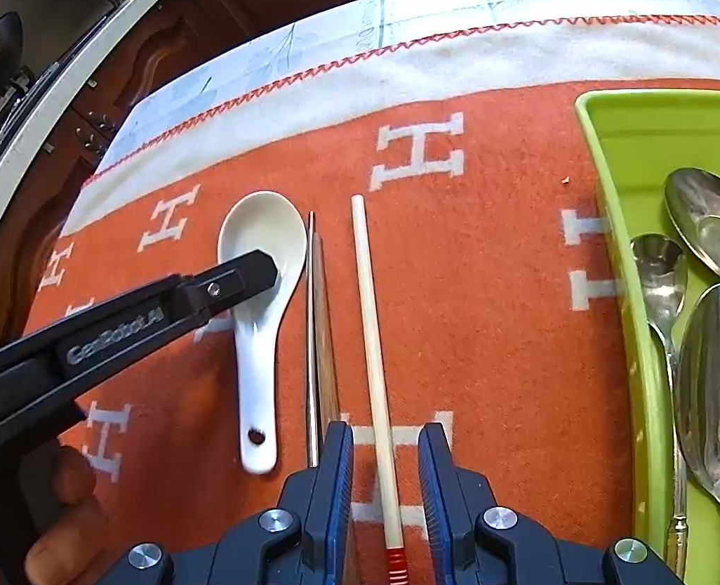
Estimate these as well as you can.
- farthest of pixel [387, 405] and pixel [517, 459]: pixel [387, 405]
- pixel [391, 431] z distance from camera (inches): 6
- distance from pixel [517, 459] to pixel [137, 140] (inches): 17
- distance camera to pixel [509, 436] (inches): 5
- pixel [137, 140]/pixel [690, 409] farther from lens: pixel [137, 140]
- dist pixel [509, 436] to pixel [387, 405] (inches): 2
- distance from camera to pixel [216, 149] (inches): 11
